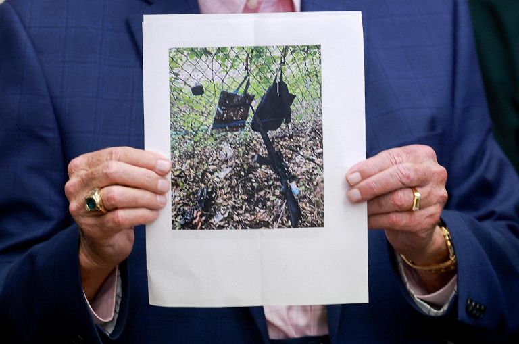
Input: Estimate how far the gold chain bracelet at (439,265) lies from the shirt cuff at (422,294) in the physical scene.
Output: 1.8 in
Input: how far away is the gold chain bracelet from the camera in this shot
Output: 42.0 in
Input: Determine whether the printed photograph is positioned at a distance of less than 80 in from the camera. (Y/N)
Output: Y
Input: Tell me how far into the scene the white paper sheet sits, measured from the camera.
Output: 39.0 in
Input: how far away is the white paper sheet at (278,247) from the surface at (41,161)
Output: 11.6 in
Input: Depth estimate for the shirt cuff at (422,294), please.
Output: 43.1 in
Input: Give the depth of the surface at (4,55) relative to the camera.
Output: 44.8 in
Input: I need to know: is the surface at (76,107) over 100 in from the camera? (Y/N)
Output: N
